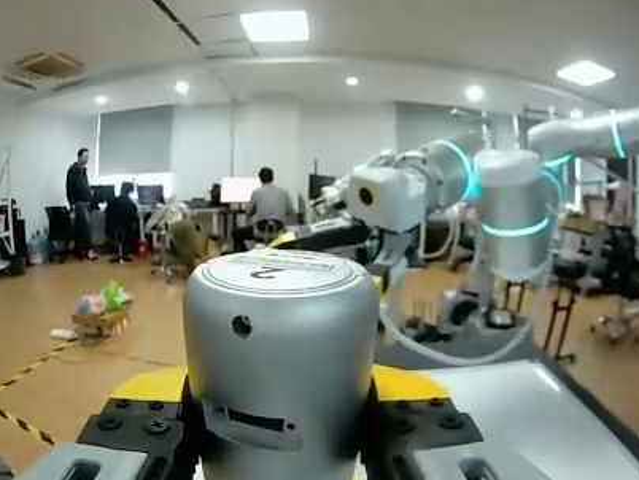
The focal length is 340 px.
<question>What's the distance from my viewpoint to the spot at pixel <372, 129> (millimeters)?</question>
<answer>It's 4727 millimeters away.</answer>
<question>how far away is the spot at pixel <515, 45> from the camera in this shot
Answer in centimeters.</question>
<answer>I'd estimate 263 centimeters.</answer>
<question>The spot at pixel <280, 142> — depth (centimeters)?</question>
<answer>473 centimeters.</answer>
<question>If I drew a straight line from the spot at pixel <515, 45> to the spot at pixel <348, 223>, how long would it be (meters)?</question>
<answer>Somewhere around 3.59 meters.</answer>
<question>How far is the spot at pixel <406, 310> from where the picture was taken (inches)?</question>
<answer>Estimated at 110 inches.</answer>
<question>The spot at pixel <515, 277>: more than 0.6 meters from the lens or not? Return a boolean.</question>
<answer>False</answer>
